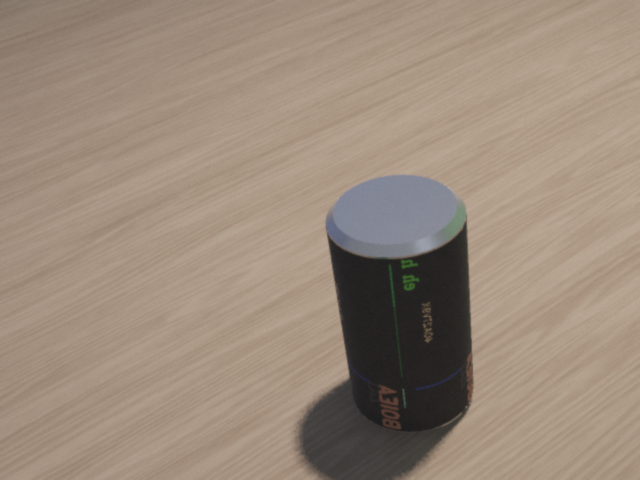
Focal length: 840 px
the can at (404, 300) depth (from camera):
38.2 cm
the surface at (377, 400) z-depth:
42.8 cm
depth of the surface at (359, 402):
44.4 cm
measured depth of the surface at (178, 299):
55.7 cm
